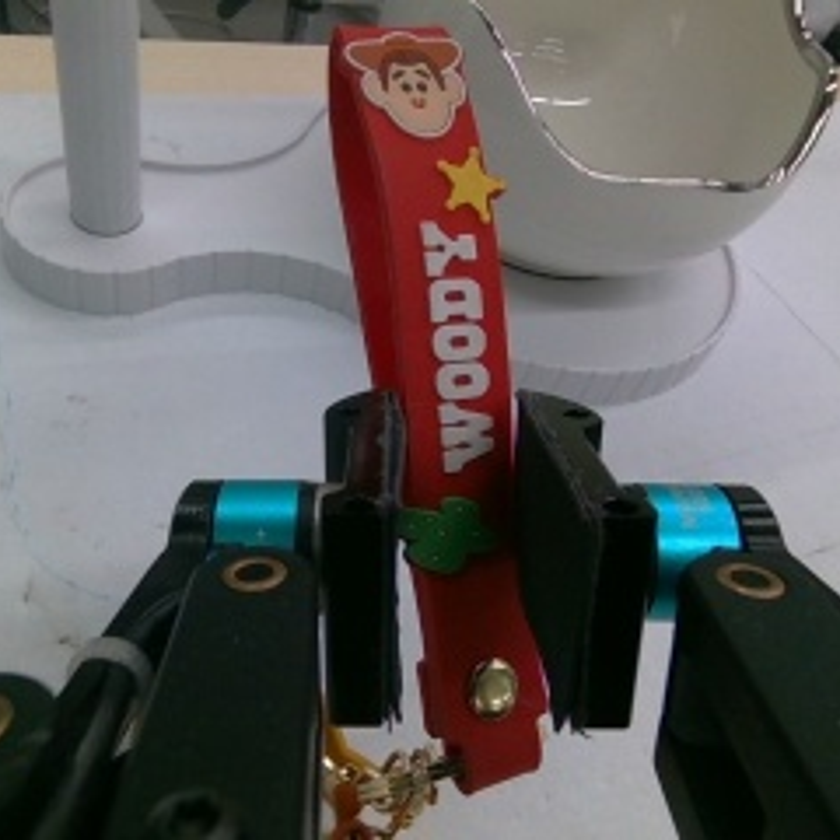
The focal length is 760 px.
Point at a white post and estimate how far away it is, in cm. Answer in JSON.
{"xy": [99, 99], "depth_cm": 19.0}
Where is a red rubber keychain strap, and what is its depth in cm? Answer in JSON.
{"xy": [414, 180], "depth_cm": 9.8}
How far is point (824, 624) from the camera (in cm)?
6.2
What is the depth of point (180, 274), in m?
0.224
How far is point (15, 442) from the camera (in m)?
0.186
